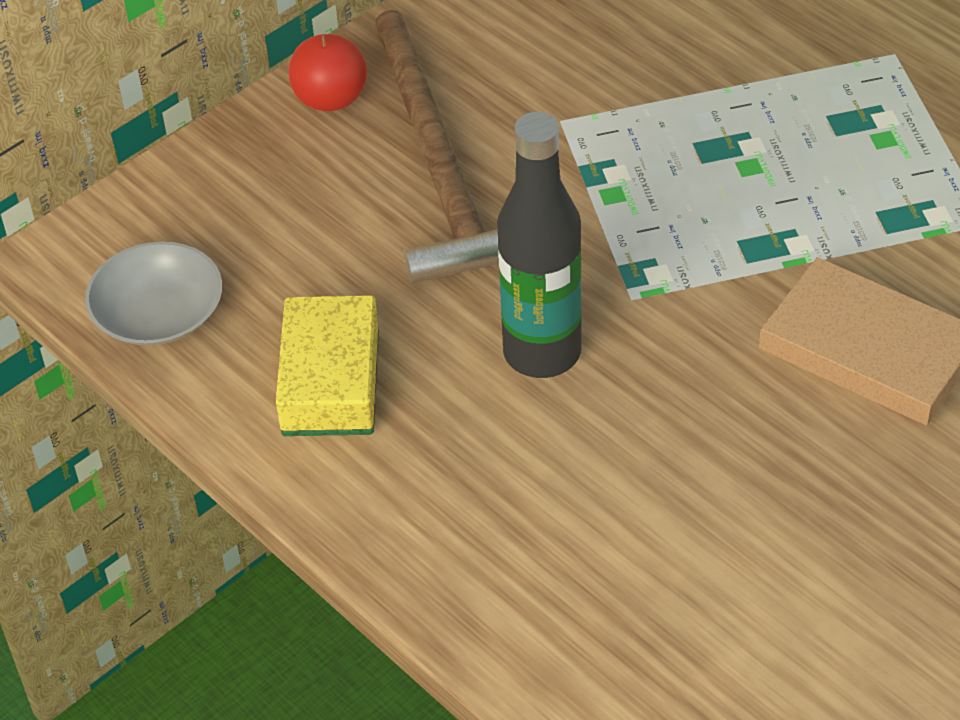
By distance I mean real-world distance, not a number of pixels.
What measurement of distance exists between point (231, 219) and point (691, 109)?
39.6cm

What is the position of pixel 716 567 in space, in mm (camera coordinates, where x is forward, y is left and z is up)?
(1525, -165, -145)

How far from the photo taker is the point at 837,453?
1.586 m

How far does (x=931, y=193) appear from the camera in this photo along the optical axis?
5.751 ft

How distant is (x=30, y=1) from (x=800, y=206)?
68.3cm

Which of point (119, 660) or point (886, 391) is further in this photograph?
point (119, 660)

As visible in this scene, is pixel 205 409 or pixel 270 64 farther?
pixel 270 64

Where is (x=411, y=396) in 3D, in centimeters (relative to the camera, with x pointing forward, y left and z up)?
(163.6, 5.1, -2.7)

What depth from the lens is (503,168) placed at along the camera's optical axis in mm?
1790

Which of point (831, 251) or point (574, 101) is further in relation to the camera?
point (574, 101)

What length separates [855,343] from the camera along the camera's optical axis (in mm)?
1623

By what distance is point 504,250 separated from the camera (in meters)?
1.556

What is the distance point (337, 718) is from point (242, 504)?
3.205 ft

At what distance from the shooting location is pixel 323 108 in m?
1.820

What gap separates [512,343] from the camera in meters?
1.627

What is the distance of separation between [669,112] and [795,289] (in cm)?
24.0

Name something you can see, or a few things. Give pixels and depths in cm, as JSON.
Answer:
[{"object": "hammer", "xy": [440, 165], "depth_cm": 176.0}, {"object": "bowl", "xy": [153, 293], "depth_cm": 170.9}]

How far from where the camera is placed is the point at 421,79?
182.9 cm
